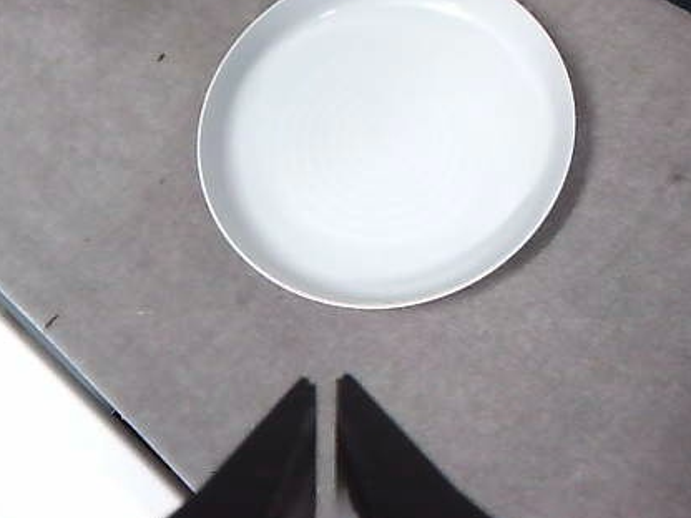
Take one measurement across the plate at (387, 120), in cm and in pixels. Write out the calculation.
True size ≈ 18.5 cm
Edge pixels: (198, 136), (573, 136)
Apparent size = 573 - 198 = 375 px
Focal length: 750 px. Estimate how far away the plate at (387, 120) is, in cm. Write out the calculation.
Distance = focal length · true size / apparent size = 750 · 18.5 / 375 = 37.0 cm
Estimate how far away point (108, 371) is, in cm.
37.5
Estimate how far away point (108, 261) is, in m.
0.39
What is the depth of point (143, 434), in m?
0.36
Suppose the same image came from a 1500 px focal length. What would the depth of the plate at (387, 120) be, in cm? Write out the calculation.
Distance = focal length · true size / apparent size = 1500 · 18.5 / 375 = 74.0 cm
